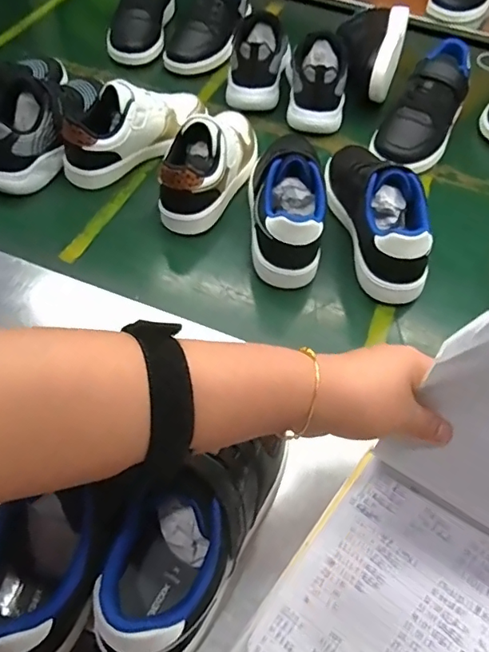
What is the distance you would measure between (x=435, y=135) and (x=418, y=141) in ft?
0.112

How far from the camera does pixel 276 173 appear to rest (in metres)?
0.561

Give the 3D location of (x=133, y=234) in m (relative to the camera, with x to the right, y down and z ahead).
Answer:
(-0.140, -0.115, 0.660)

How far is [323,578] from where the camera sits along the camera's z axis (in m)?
0.381

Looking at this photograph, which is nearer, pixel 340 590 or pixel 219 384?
pixel 219 384

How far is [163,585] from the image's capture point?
35.9 centimetres

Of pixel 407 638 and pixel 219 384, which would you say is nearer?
pixel 219 384

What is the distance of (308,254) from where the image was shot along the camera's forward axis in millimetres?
556

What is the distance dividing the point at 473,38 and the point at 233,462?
923mm

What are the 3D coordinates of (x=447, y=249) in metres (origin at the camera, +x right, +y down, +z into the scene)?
(0.283, -0.106, 0.729)

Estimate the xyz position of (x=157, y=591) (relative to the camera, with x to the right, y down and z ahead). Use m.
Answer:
(-0.059, 0.181, 0.357)

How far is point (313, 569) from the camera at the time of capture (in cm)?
38.3

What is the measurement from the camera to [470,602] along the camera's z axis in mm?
379

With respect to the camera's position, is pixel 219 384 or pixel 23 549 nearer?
pixel 219 384

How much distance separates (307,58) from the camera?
72.9 cm

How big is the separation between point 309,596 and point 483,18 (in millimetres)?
1014

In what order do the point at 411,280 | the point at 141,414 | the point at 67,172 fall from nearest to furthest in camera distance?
the point at 141,414 → the point at 411,280 → the point at 67,172

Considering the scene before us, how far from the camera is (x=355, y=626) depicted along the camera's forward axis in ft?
1.197

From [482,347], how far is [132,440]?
0.190 metres

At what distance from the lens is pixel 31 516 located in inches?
13.77

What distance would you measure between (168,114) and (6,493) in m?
0.565

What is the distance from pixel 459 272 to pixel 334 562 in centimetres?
48.6

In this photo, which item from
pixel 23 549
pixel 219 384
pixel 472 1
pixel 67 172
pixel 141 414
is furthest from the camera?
pixel 472 1
